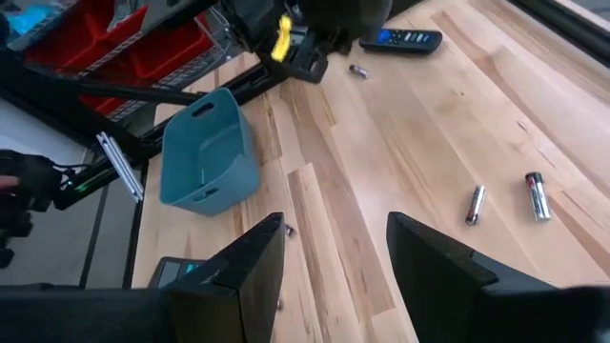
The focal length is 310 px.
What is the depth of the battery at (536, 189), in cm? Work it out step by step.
Real size ≈ 5.0 cm
Opposite edges: (532, 173), (544, 220)
Apparent size = sqrt((544 - 532)^2 + (220 - 173)^2) = 49 px
Depth = focal length * real size / apparent size = 310 * 5.0 / 49 = 31.6 cm
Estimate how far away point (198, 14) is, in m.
0.996
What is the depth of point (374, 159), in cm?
42.8
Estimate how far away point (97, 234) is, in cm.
201.4
